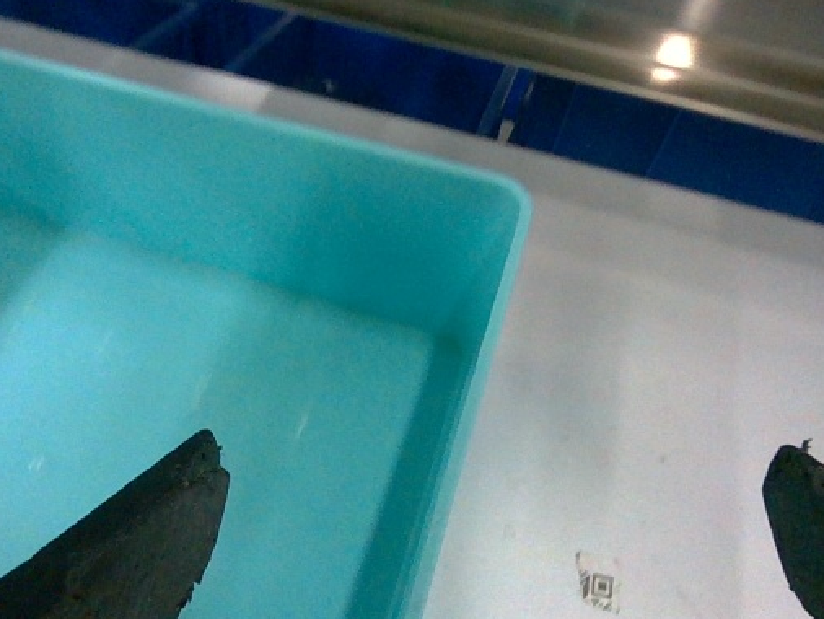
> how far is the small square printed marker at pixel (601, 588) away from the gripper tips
My estimate: 17.4 centimeters.
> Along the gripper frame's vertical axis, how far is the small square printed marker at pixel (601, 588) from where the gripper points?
The gripper should go 14.4 centimeters down.
